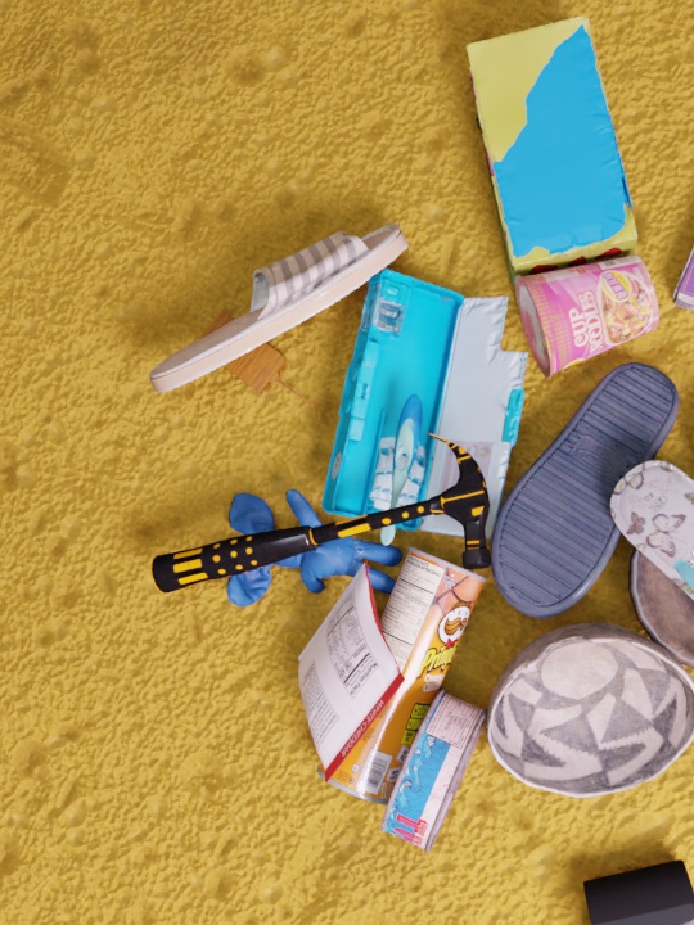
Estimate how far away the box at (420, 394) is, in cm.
107.7
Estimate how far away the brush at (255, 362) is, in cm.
113.4
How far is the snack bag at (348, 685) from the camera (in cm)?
101.9
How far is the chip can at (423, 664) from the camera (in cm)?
105.1
